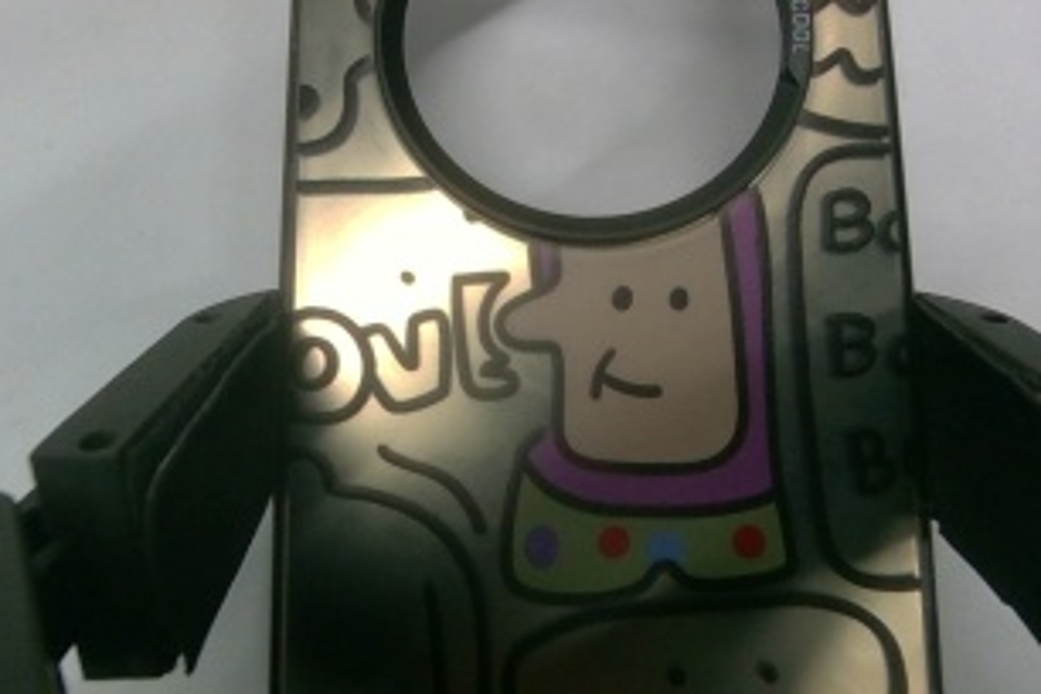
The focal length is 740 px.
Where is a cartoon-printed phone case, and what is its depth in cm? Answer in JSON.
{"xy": [600, 511], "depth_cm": 8.1}
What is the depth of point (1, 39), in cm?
11.9
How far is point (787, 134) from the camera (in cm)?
8.7
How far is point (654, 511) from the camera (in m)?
0.081
